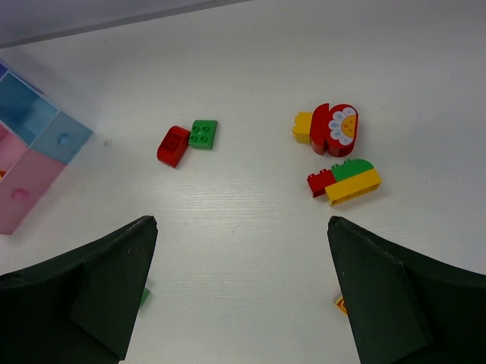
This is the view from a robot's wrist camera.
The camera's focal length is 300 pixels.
**Question:** If horizontal pixel positions are counted from the image's left edge, is the red lego at [171, 151]'s value larger or smaller than the gripper's?
A. larger
B. smaller
**Answer:** B

**Question:** Which way should the yellow brick at [355, 186] slide to reach the farther side edge of the photo, right or left?
A. left
B. right
**Answer:** A

**Question:** After a vertical cut through the gripper's center, which piece, left or right, should I keep to hold on to the yellow brick at [355, 186]?
A. right
B. left
**Answer:** A

